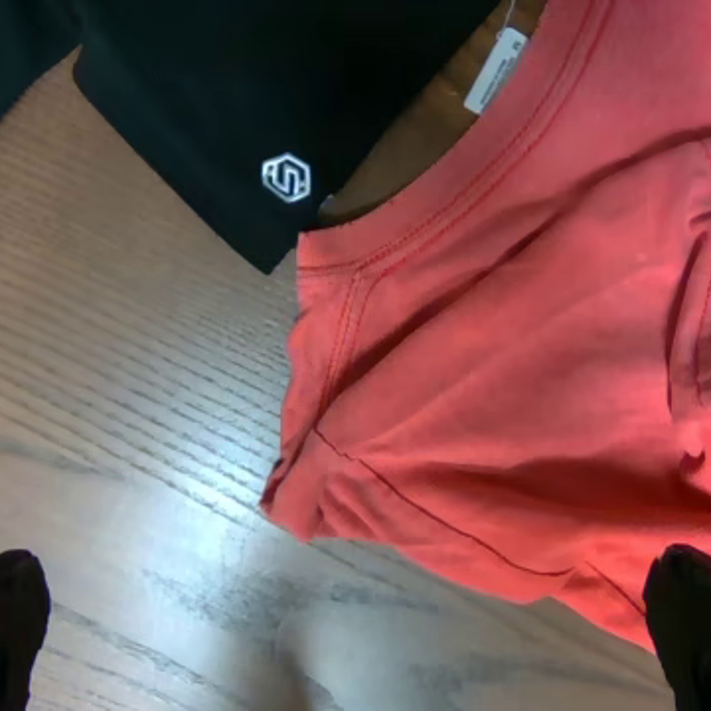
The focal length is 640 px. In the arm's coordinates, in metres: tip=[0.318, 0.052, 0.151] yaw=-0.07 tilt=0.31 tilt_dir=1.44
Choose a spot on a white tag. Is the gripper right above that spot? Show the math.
White tag: pixel (504, 58)
Spot straight below the gripper: (338, 384)
Gap right in the image ≈ 0.060 m
Gap up in the image ≈ 0.122 m
Image right, in the arm's axes = (cos(yaw), sin(yaw)) = (cos(-0.07), sin(-0.07)) = (0.998, -0.070)
Image up, in the arm's axes = (-sin(yaw), cos(yaw)) = (0.070, 0.998)
Move = gap right × image right + gap up × image up = 0.060 × (0.998, -0.070) + 0.122 × (0.070, 0.998) = (0.068, 0.118) m
Target = tip + move = (0.318, 0.052) + (0.068, 0.118) = (0.386, 0.170) m
Length of the move = √(0.068² + 0.118²) = 0.136 m
Lined up (within 0.02 m)? 0.136 ≥ 0.02, so no
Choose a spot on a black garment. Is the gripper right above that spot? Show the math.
Black garment: pixel (232, 81)
Spot straight below the gripper: (338, 384)
Gap right in the image ≈ -0.040 m
Gap up in the image ≈ 0.110 m
Image right, in the arm's axes = (cos(yaw), sin(yaw)) = (cos(-0.07), sin(-0.07)) = (0.998, -0.070)
Image up, in the arm's axes = (-sin(yaw), cos(yaw)) = (0.070, 0.998)
Move = gap right × image right + gap up × image up = -0.040 × (0.998, -0.070) + 0.110 × (0.070, 0.998) = (-0.032, 0.113) m
Target = tip + move = (0.318, 0.052) + (-0.032, 0.113) = (0.286, 0.165) m
Length of the move = √((-0.032)² + 0.113²) = 0.117 m
Lined up (within 0.02 m)? 0.117 ≥ 0.02, so no
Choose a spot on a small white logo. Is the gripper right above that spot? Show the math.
Small white logo: pixel (285, 170)
Spot straight below the gripper: (338, 384)
Gap right in the image ≈ -0.021 m
Gap up in the image ≈ 0.080 m
Image right, in the arm's axes = (cos(yaw), sin(yaw)) = (cos(-0.07), sin(-0.07)) = (0.998, -0.070)
Image up, in the arm's axes = (-sin(yaw), cos(yaw)) = (0.070, 0.998)
Move = gap right × image right + gap up × image up = -0.021 × (0.998, -0.070) + 0.080 × (0.070, 0.998) = (-0.015, 0.081) m
Target = tip + move = (0.318, 0.052) + (-0.015, 0.081) = (0.303, 0.133) m
Length of the move = √((-0.015)² + 0.081²) = 0.082 m
Lined up (within 0.02 m)? 0.082 ≥ 0.02, so no
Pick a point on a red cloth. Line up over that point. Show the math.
Red cloth: pixel (631, 326)
Spot straight below the gripper: (338, 384)
Gap right in the image ≈ 0.111 m
Gap up in the image ≈ 0.025 m
Image right, in the arm's axes = (cos(yaw), sin(yaw)) = (cos(-0.07), sin(-0.07)) = (0.998, -0.070)
Image up, in the arm's axes = (-sin(yaw), cos(yaw)) = (0.070, 0.998)
Move = gap right × image right + gap up × image up = 0.111 × (0.998, -0.070) + 0.025 × (0.070, 0.998) = (0.113, 0.017) m
Target = tip + move = (0.318, 0.052) + (0.113, 0.017) = (0.431, 0.069) m
Length of the move = √(0.113² + 0.017²) = 0.114 m
Lined up before the move (within 0.02 m)? 0.114 ≥ 0.02, so no
